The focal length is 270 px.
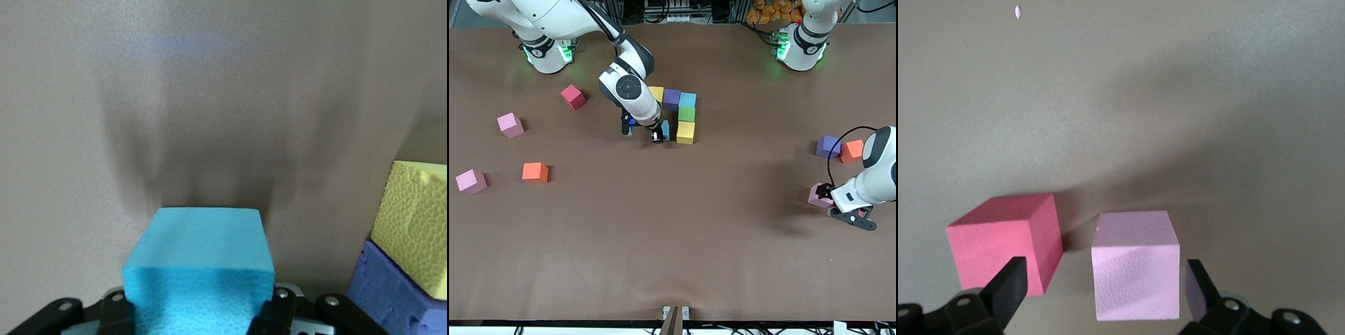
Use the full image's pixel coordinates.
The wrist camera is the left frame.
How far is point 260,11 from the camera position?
14.1 cm

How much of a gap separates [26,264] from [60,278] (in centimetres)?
2.2

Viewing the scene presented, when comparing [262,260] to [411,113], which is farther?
[411,113]

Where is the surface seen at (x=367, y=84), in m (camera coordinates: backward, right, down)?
(-0.158, 0.084, -0.050)

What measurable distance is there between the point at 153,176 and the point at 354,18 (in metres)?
0.145

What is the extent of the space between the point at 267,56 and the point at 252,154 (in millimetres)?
55

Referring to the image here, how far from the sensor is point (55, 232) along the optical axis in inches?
6.57

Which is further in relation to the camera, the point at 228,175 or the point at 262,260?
the point at 228,175

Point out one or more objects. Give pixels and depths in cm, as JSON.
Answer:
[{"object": "blue cube", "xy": [199, 269], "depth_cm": 10.0}]

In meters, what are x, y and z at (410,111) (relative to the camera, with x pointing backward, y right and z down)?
(-0.165, 0.114, -0.035)

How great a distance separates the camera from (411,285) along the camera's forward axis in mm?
148

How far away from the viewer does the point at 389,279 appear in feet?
0.532

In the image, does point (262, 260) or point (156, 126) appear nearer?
point (262, 260)

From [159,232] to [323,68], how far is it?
12.6 centimetres

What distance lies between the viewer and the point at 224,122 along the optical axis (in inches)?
6.16

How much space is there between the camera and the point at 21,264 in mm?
171

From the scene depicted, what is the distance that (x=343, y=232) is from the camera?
0.187m

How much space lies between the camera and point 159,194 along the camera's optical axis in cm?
16.6
